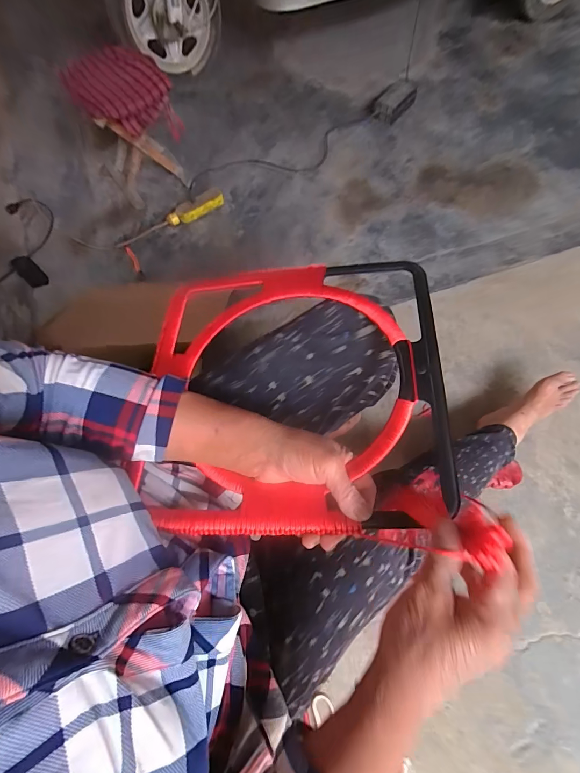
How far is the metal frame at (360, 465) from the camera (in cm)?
40.2
